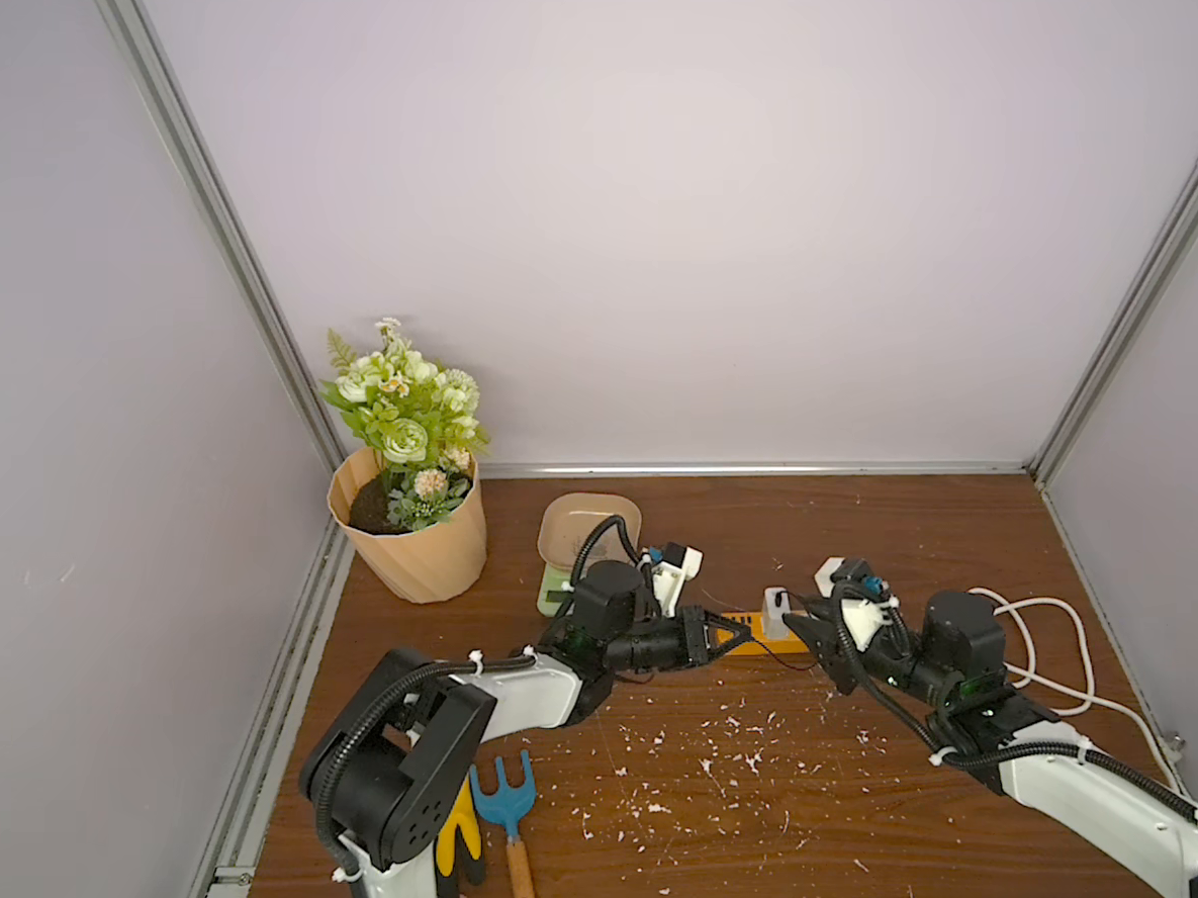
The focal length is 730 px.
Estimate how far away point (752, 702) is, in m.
0.966
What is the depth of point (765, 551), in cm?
112.9
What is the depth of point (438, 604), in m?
1.056
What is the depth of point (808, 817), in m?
0.871
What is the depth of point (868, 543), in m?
1.141
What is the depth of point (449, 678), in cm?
55.2
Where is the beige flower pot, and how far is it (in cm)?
(421, 526), 92.1 cm
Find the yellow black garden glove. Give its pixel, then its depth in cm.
(464, 825), 84.7 cm
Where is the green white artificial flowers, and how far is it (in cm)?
(419, 422), 92.0 cm
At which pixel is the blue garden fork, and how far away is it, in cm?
(504, 801), 87.0 cm
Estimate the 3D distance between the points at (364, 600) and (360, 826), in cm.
62.9
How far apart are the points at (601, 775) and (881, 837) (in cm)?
33.9
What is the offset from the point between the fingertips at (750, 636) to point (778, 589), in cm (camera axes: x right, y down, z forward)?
5.0, -4.9, 9.6
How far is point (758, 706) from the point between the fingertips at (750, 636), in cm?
14.6
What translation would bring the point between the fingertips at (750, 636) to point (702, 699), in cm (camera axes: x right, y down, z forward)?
-5.0, 9.7, 10.6
